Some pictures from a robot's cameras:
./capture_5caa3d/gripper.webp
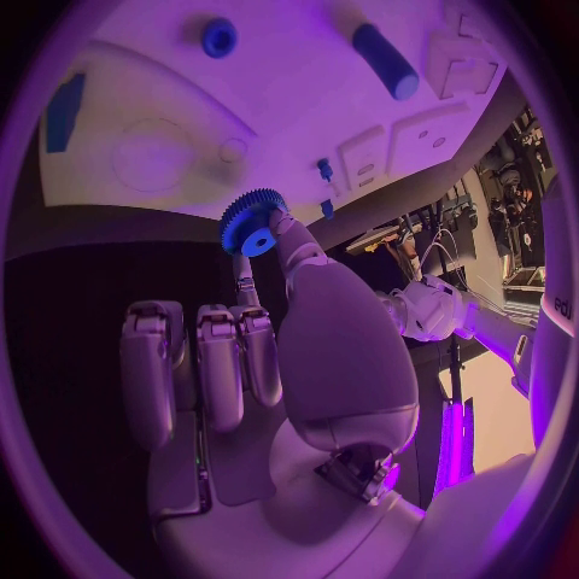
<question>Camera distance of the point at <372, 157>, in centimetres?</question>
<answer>Roughly 15.3 cm</answer>
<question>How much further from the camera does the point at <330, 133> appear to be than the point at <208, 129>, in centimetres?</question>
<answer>Roughly 3.7 cm</answer>
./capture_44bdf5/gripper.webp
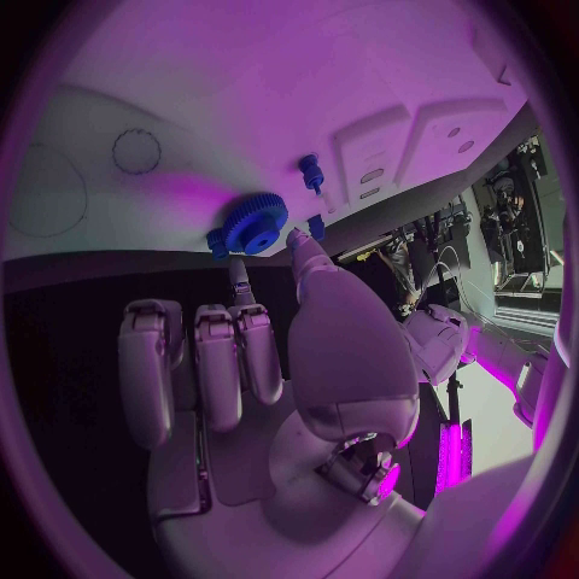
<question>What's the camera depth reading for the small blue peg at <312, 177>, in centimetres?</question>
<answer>Roughly 9.6 cm</answer>
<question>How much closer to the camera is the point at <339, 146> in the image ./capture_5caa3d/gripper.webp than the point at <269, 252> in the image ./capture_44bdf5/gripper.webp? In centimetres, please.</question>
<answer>14.8 cm</answer>
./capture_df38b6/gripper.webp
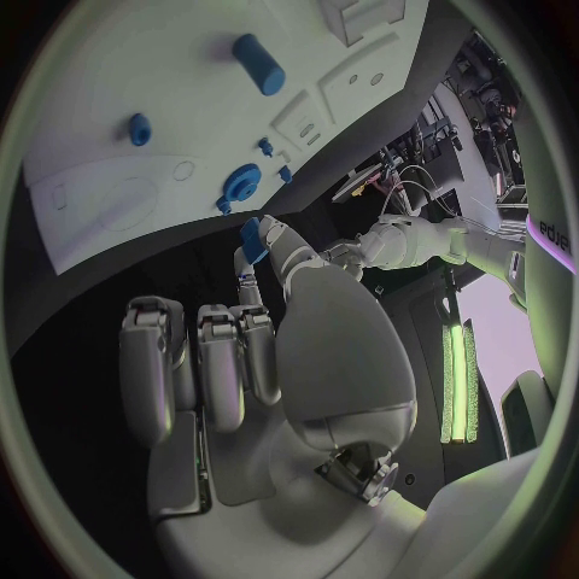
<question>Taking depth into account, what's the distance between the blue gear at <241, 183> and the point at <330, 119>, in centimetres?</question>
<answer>Roughly 15.5 cm</answer>
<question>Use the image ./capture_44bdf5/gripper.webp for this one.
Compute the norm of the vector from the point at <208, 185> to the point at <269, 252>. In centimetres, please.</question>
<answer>Roughly 20.1 cm</answer>
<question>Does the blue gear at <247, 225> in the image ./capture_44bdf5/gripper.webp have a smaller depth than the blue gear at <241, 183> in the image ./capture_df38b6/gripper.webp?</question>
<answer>Yes</answer>
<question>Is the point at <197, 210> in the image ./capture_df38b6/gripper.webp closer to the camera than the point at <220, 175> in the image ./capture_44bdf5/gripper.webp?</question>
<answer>No</answer>
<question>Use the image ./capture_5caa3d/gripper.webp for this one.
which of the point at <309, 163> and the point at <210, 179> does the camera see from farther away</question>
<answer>The point at <309, 163></answer>
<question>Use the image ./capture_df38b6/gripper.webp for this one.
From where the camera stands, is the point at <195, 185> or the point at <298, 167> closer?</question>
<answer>The point at <195, 185></answer>
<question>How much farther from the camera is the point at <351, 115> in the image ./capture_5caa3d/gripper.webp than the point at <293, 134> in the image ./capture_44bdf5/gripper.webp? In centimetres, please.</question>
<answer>2.6 cm</answer>
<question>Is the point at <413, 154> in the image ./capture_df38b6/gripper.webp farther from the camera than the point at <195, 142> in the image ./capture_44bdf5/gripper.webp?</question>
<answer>Yes</answer>
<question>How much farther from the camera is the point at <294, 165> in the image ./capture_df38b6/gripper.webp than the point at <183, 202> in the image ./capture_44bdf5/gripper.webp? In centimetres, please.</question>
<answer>19.8 cm</answer>
